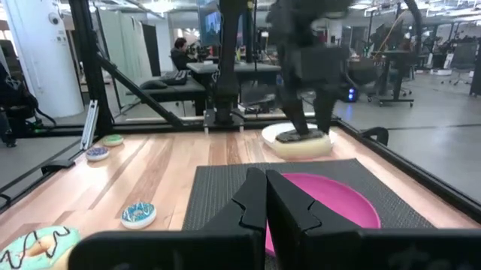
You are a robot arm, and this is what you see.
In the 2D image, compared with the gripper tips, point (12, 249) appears lower.
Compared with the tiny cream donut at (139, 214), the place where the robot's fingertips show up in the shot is higher.
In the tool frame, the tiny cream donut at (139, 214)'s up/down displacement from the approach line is 17 cm down.
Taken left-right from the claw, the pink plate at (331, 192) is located 14 cm right.
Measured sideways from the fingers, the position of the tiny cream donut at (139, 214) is 16 cm left.
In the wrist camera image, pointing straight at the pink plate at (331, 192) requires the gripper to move down.
